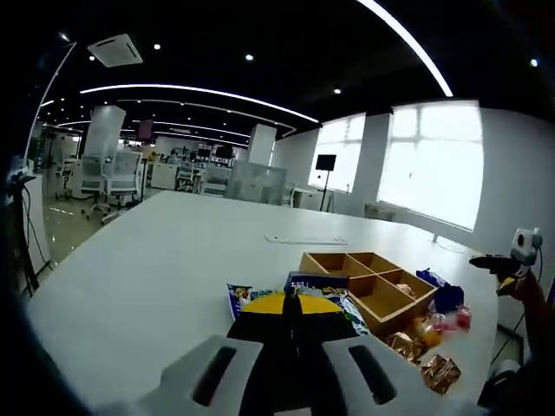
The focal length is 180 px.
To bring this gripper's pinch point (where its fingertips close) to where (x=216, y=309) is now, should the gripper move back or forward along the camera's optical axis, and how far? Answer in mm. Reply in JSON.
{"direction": "forward", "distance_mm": 68}

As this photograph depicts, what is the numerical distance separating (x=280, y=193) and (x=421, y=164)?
2240 mm

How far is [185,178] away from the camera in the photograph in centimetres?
473.4

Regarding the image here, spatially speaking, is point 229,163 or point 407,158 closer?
point 407,158

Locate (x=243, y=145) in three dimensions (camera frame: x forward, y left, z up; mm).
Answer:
(5757, 1533, 2186)

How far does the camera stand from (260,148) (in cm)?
553.8

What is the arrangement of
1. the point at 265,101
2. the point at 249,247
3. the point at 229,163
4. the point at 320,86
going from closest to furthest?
1. the point at 249,247
2. the point at 320,86
3. the point at 265,101
4. the point at 229,163

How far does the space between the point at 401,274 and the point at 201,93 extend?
512.1cm

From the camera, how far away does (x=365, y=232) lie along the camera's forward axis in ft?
2.820

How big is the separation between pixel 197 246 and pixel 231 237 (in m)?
0.118

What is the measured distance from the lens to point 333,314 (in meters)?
0.081

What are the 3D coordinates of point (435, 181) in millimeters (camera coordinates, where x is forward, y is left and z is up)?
(1900, -2053, 393)

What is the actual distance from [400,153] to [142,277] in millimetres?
3244

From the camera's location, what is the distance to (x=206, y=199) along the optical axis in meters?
0.821

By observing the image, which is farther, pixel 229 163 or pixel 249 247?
pixel 229 163

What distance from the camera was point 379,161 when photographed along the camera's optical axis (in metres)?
2.821

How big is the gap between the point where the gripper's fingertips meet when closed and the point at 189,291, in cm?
17.2

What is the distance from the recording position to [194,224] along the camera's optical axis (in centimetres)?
47.3

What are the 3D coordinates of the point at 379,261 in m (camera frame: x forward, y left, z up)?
(0.387, -0.219, -0.124)

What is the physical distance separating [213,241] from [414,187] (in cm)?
277.9

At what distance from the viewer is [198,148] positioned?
5.398m

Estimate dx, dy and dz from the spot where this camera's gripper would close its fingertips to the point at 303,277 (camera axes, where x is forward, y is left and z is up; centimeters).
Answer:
(0.9, -1.4, -0.2)

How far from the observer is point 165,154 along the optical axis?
193.96 inches

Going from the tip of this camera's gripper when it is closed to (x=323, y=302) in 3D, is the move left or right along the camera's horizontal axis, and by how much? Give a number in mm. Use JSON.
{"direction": "right", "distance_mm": 22}

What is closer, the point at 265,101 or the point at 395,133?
the point at 395,133

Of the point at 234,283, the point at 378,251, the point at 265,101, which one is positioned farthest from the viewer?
the point at 265,101

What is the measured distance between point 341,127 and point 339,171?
1.108m
